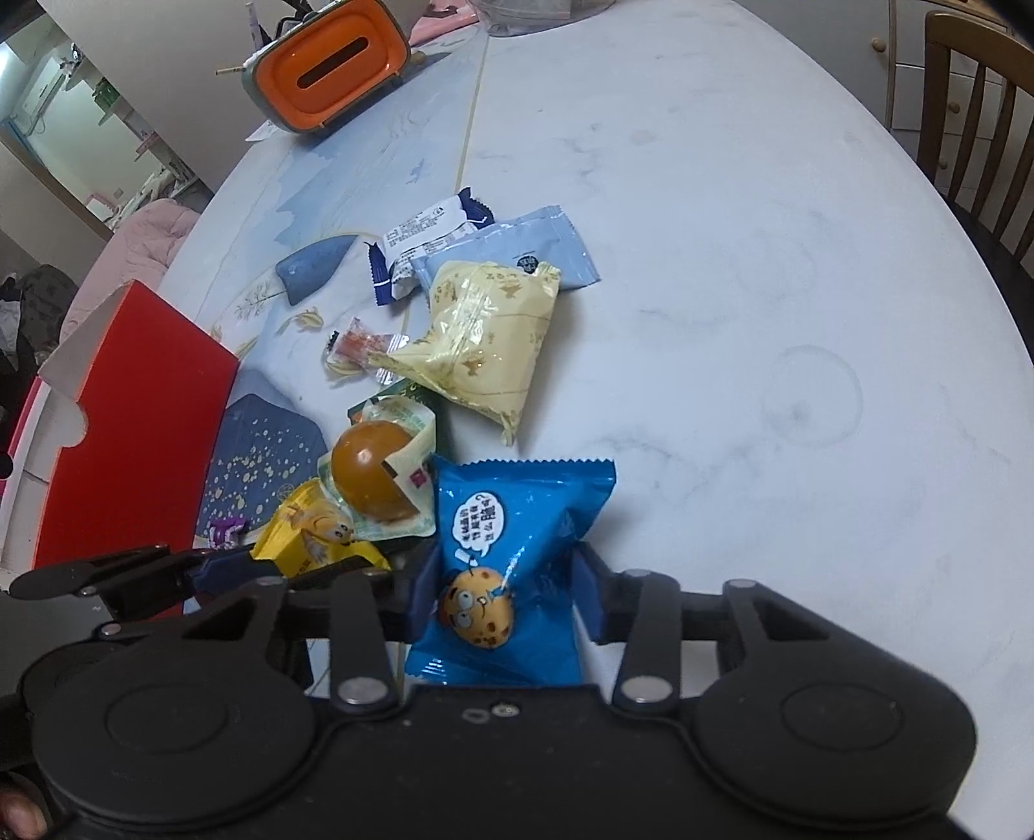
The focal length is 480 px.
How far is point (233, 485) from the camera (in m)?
0.26
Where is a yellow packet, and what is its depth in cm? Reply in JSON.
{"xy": [490, 313], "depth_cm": 18.6}
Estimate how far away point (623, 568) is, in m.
0.16
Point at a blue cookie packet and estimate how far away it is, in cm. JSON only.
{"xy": [511, 520], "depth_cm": 13.7}
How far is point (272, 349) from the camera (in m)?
0.31
